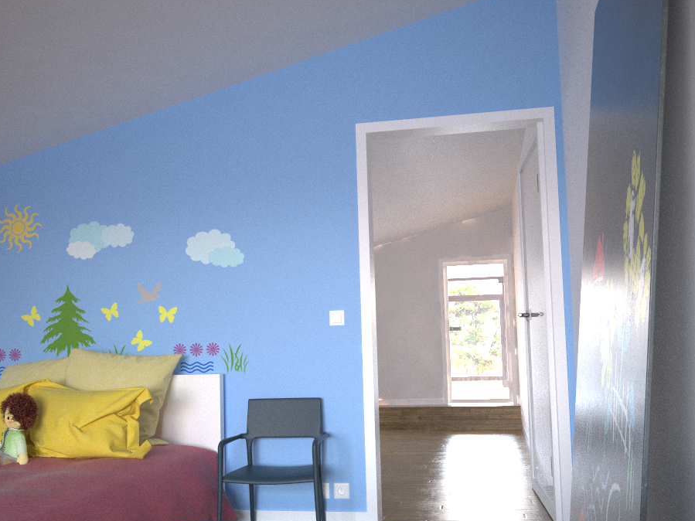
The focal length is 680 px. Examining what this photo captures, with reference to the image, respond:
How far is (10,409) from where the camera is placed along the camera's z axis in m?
3.02

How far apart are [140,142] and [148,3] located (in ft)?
3.76

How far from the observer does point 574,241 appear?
320cm

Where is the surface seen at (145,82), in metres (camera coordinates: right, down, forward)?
(-1.05, -0.92, 3.62)

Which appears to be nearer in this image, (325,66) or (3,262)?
(325,66)

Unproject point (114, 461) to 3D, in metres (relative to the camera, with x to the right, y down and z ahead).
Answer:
(-1.02, 0.88, 2.98)

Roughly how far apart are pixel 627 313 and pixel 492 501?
9.33 ft

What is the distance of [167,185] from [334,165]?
97 centimetres

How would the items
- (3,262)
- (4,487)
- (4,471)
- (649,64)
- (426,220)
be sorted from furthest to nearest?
(426,220) → (3,262) → (4,471) → (4,487) → (649,64)

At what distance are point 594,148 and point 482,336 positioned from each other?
26.4 feet

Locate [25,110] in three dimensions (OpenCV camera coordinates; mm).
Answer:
(-1656, -767, 3590)

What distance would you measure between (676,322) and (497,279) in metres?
8.51

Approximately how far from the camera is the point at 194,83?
3.76 m

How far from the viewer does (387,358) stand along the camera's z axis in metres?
10.1

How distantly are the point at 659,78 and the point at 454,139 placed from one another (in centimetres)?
477

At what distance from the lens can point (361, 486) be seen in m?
3.51

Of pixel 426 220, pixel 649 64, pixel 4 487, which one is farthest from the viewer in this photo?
pixel 426 220

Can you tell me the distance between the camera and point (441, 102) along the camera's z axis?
365 cm

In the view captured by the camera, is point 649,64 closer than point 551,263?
Yes

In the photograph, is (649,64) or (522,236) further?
(522,236)

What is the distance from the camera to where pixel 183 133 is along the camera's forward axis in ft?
12.9

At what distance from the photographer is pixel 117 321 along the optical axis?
12.7 ft

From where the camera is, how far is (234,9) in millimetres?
3172
